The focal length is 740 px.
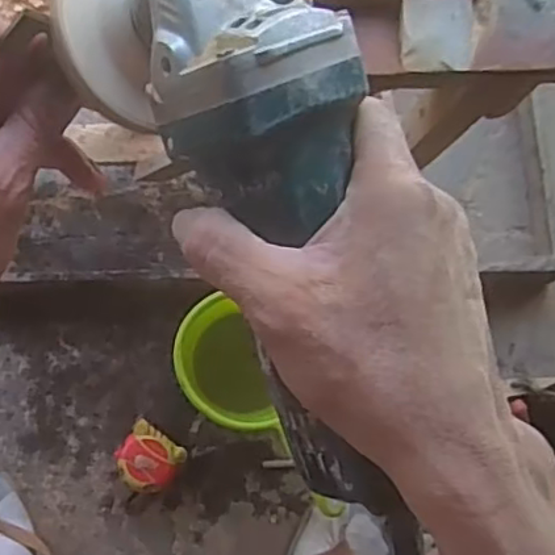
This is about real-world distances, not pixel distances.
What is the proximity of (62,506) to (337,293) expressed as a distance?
68.1 cm

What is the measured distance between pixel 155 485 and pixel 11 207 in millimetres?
580

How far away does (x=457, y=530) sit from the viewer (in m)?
0.263

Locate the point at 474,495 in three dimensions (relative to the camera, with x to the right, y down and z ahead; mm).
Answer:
(66, 75, 258)

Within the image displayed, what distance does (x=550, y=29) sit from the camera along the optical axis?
1.741ft

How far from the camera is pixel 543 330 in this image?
3.098ft

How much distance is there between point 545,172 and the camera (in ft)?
3.066

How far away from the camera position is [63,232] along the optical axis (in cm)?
89.6

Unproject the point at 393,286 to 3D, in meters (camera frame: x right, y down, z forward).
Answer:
(0.039, 0.004, 0.265)

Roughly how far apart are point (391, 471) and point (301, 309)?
6.6cm

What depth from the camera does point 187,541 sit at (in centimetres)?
84.6

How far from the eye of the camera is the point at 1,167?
0.308 m

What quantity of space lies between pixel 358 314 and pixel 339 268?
0.019 meters

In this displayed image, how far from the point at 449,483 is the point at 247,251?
0.108m

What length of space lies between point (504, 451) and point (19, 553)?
63.8 cm

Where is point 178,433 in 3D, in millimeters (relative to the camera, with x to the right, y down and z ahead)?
(-120, 187, 858)

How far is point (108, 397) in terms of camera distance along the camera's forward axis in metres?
0.864

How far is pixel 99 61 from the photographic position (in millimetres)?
316
